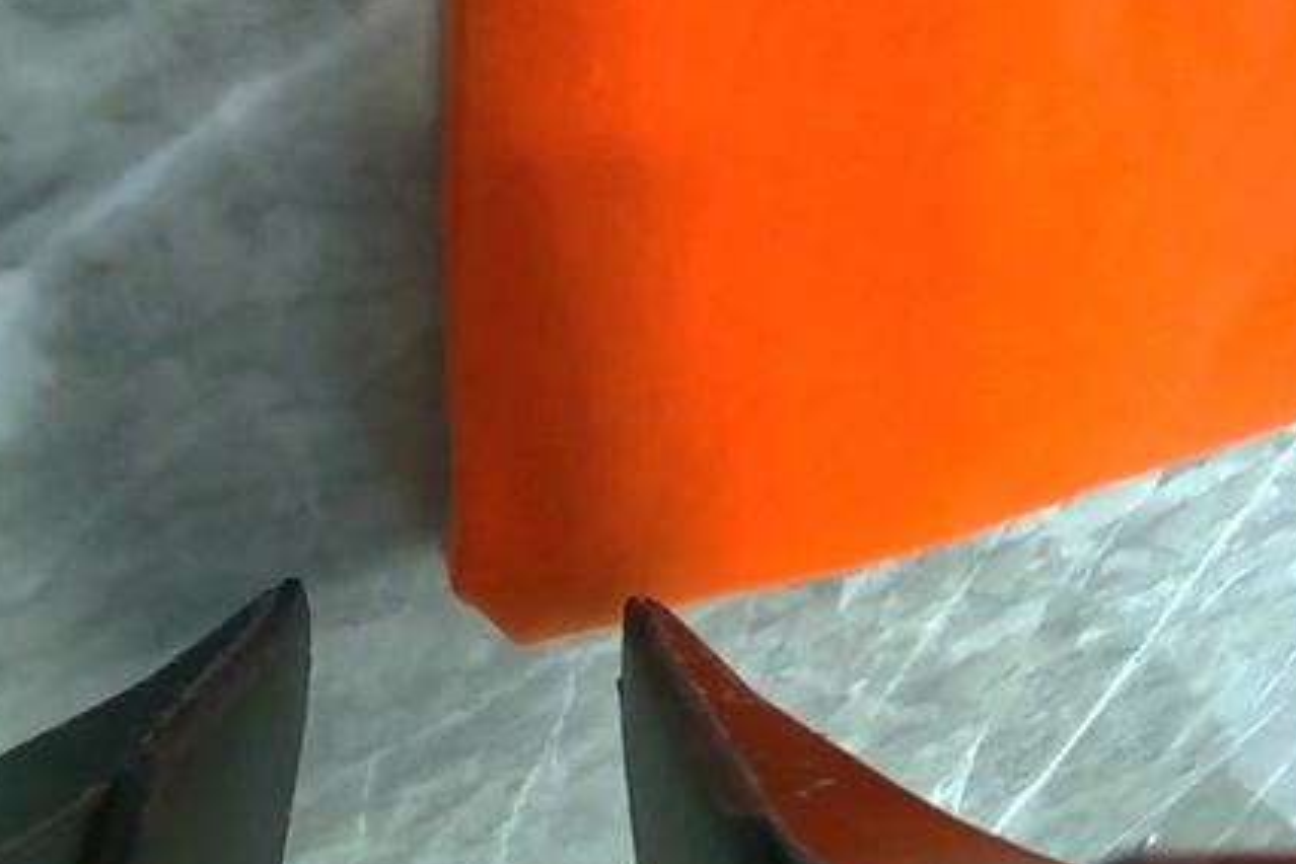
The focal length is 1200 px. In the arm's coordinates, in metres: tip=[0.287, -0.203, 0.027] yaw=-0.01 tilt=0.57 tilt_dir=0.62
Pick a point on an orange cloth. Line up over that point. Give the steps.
Orange cloth: at (962, 135)
Going straight down, the gripper lands at: (410, 549)
Gap right in the picture ≈ 0.072 m
Gap up in the picture ≈ 0.052 m
Picture right, in the arm's axes = (cos(yaw), sin(yaw)) = (cos(-0.01), sin(-0.01)) = (1.000, -0.010)
Picture up, in the arm's axes = (-sin(yaw), cos(yaw)) = (0.010, 1.000)
Move = gap right × picture right + gap up × picture up = 0.072 × (1.000, -0.010) + 0.052 × (0.010, 1.000) = (0.073, 0.051) m
New position = tip + move = (0.287, -0.203) + (0.073, 0.051) = (0.360, -0.152) m
Distance to move = √(0.073² + 0.051²) = 0.089 m
Lined up before the move (within 0.02 m)? 0.089 ≥ 0.02, so no
